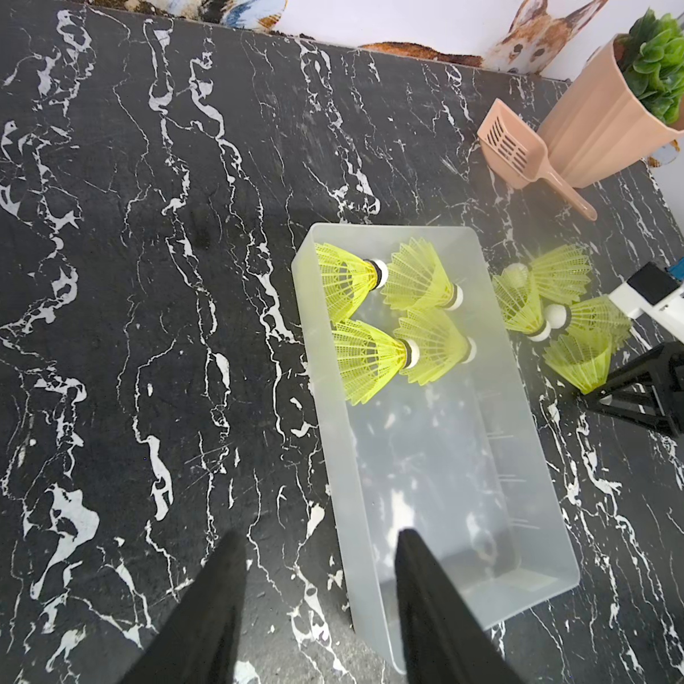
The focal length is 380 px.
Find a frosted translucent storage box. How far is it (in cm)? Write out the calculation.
Location: (432, 454)
Edges: (324, 458), (526, 398)
Apparent span = sqrt((526 - 324)^2 + (458 - 398)^2) = 211 px
Physical span ≈ 18.2 cm
Distance = focal length * physical span / apparent span = 380 * 18.2 / 211 = 32.8 cm
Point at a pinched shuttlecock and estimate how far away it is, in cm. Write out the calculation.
Location: (417, 288)
Edges: (395, 252), (431, 307)
Apparent span = sqrt((431 - 395)^2 + (307 - 252)^2) = 66 px
Physical span ≈ 5.9 cm
Distance = focal length * physical span / apparent span = 380 * 5.9 / 66 = 34.0 cm
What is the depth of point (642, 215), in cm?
59.2
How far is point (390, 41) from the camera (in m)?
0.507
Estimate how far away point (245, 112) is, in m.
0.379
